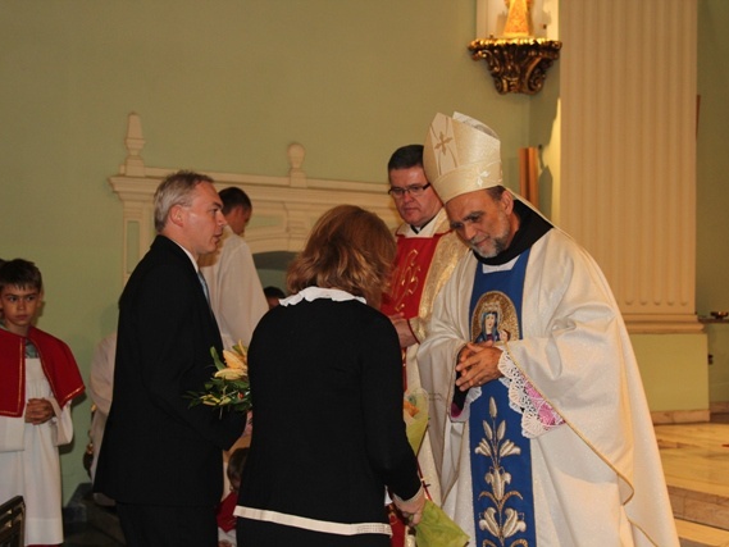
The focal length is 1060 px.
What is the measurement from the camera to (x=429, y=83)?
27.7 ft

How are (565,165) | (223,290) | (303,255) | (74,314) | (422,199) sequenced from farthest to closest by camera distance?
(565,165), (74,314), (223,290), (422,199), (303,255)

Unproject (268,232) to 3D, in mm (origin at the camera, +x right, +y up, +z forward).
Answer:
(-707, 302, 7779)

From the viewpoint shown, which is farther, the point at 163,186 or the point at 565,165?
the point at 565,165

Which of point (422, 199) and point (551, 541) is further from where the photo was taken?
point (422, 199)

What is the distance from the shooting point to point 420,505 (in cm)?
264

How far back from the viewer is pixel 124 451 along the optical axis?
120 inches

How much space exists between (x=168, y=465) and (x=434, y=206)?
1769 millimetres

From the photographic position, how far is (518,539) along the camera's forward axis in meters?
3.36

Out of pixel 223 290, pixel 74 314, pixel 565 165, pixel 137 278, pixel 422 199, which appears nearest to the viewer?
pixel 137 278

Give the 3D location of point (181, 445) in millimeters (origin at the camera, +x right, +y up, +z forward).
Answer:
(-529, -496, 3049)

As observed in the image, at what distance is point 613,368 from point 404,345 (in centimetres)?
114

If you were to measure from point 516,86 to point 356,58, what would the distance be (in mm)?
1403

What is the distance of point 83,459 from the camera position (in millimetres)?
6973

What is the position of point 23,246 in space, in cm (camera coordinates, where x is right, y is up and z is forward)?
(-224, 18, 692)

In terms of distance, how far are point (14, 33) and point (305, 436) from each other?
5.32m

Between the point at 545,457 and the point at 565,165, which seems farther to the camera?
the point at 565,165

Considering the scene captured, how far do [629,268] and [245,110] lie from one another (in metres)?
3.31

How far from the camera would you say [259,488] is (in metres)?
2.52

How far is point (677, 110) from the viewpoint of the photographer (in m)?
8.74

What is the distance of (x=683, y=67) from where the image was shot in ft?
28.7

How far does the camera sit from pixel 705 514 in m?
5.61

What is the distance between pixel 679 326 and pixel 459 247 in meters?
4.99
